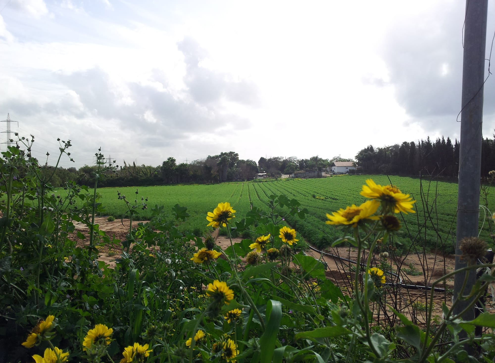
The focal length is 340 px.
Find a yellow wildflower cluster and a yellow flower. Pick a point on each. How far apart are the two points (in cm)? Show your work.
Yellow wildflower cluster: pixel (371, 206), depth ≈ 30.0 cm
Yellow flower: pixel (388, 196), depth ≈ 31.0 cm
Gap across the image ≈ 2.1 cm
Depth gap = 31.0 - 30.0 = 1.0 cm
Distance = sqrt(gap across the image^2 + depth gap^2) = sqrt(2.1^2 + 1.0^2) = 2.3 cm
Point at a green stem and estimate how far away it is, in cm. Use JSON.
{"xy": [364, 296], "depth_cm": 30.0}
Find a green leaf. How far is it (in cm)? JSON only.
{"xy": [323, 332], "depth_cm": 31.7}
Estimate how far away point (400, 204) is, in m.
0.310
